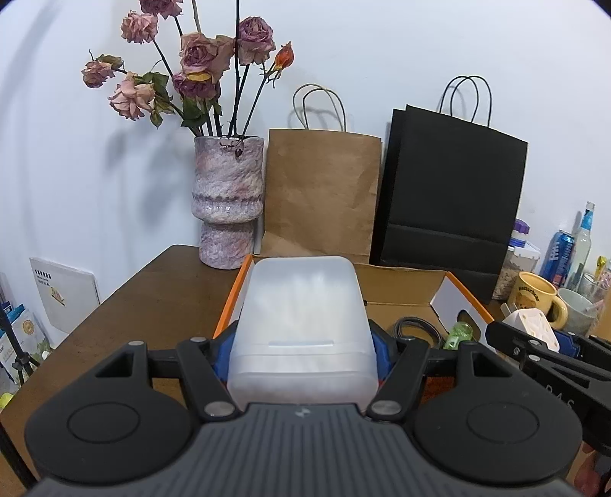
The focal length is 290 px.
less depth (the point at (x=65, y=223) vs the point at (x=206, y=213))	The point at (x=206, y=213)
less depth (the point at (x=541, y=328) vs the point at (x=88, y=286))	The point at (x=541, y=328)
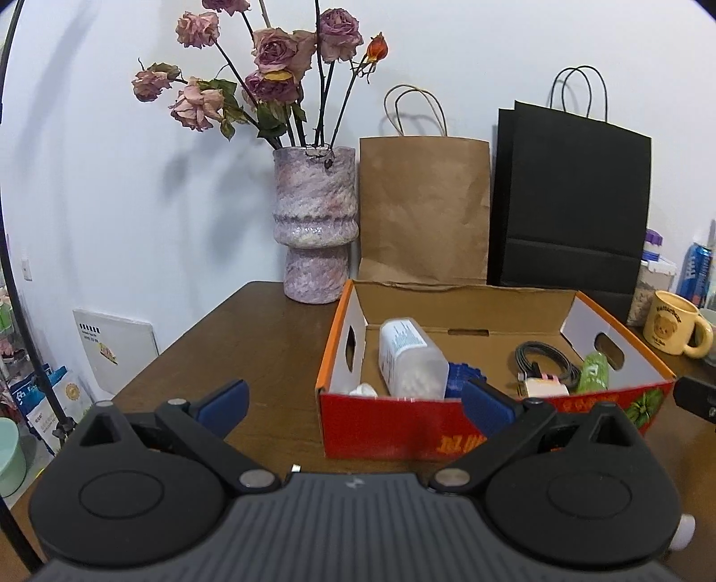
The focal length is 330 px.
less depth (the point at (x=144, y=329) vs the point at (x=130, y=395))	The point at (x=130, y=395)
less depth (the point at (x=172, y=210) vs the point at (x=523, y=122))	The point at (x=523, y=122)
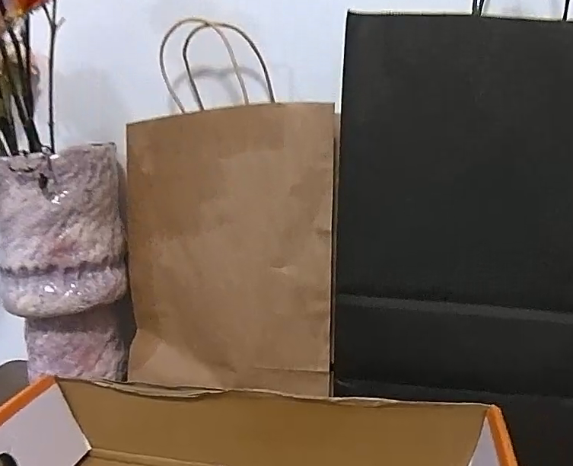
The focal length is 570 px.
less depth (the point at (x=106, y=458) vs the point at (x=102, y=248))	The point at (x=106, y=458)
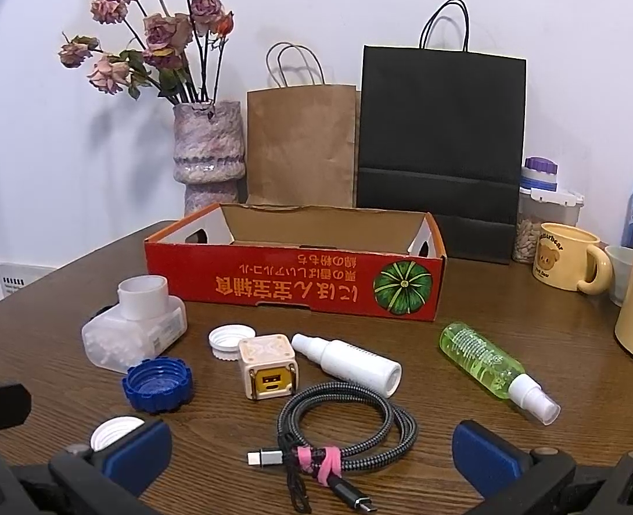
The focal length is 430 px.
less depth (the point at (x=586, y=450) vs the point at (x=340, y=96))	The point at (x=586, y=450)
